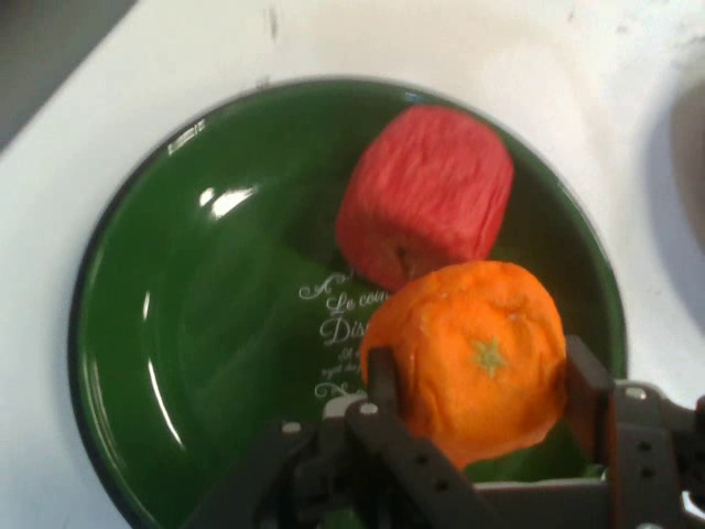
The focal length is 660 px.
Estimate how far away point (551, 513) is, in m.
0.11
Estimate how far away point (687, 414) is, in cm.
13.9
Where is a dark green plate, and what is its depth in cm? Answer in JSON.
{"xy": [221, 313], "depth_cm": 29.3}
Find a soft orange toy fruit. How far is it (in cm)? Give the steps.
Position in the image: (474, 330)
Opposite edges: (437, 271), (496, 456)
Span in the image = sqrt((496 - 437)^2 + (456 - 271)^2) = 194 px
Actual span ≈ 5.1 cm
Depth = focal length * actual span / span in the image = 660 * 5.1 / 194 = 17.4 cm
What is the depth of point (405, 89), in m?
0.31
